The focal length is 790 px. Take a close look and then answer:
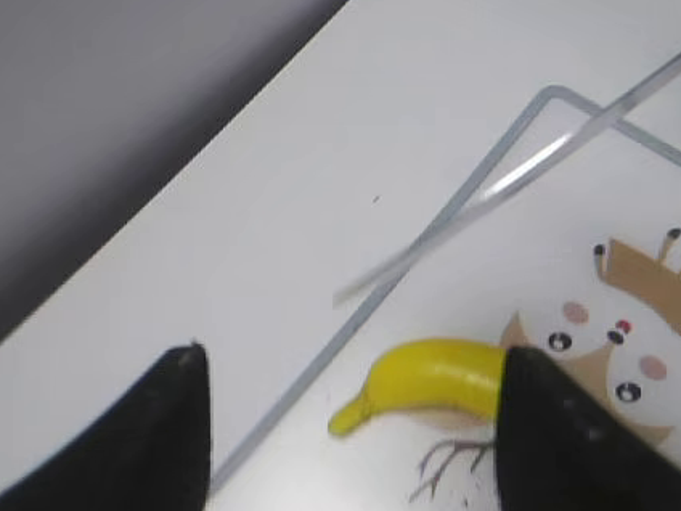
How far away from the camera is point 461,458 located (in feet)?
1.296

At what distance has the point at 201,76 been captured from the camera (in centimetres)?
46.3

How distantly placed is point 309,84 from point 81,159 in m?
0.143

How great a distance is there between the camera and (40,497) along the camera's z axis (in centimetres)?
8.0

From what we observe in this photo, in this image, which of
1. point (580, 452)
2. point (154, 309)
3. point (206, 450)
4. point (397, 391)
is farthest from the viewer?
point (154, 309)

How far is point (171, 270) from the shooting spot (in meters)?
0.459

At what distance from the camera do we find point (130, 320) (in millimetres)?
454

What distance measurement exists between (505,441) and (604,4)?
1.357 ft

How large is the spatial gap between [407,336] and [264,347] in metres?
0.079

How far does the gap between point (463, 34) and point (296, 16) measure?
106 millimetres

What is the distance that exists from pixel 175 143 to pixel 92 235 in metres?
0.077

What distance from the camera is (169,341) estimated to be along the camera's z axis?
17.58 inches

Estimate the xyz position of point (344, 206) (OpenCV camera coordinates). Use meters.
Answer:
(0.002, -0.028, 0.454)

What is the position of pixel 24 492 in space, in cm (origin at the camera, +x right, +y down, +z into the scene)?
(-3.1, 2.3, 8.1)

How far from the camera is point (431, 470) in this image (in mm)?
396

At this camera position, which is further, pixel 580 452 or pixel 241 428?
pixel 241 428

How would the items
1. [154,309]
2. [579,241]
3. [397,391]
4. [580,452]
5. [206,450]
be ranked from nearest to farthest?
1. [580,452]
2. [206,450]
3. [397,391]
4. [579,241]
5. [154,309]

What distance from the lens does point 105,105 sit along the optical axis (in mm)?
421

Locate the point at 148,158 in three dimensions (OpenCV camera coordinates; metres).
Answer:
(-0.118, -0.060, 0.481)

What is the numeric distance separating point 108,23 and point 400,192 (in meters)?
0.181

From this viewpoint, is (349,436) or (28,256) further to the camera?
(28,256)

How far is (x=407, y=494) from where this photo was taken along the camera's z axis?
39.5cm

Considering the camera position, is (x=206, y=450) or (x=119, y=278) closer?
(x=206, y=450)
